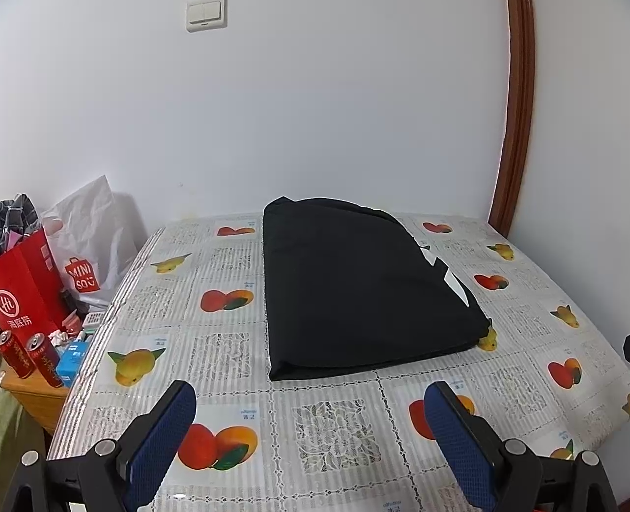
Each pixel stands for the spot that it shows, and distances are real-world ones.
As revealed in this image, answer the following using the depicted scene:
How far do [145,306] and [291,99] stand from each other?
1.672ft

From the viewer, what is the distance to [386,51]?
1.834 ft

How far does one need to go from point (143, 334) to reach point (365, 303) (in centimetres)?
31.2

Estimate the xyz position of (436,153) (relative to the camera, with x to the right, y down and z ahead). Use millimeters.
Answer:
(301, -263, 684)

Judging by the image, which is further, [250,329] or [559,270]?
[559,270]

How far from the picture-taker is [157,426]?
0.231 feet

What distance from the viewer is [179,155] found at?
2.076 feet

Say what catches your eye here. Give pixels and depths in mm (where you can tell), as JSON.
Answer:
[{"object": "light switch", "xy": [206, 13]}, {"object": "red paper bag", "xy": [21, 288]}, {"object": "white shopping bag", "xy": [88, 249], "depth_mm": 563}, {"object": "table", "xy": [334, 441], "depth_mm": 241}, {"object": "black garment", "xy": [363, 294], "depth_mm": 371}]

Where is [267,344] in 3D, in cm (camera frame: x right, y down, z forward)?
(-5.8, 10.7, 35.4)

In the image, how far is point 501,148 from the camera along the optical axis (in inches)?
26.73

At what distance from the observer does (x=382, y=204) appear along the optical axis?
2.438 feet

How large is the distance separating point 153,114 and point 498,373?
80.3cm

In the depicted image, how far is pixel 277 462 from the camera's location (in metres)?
0.221

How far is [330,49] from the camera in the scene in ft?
1.814

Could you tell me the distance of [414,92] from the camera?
1.981 ft

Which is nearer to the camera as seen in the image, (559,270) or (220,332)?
(220,332)

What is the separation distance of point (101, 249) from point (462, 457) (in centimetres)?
76.6
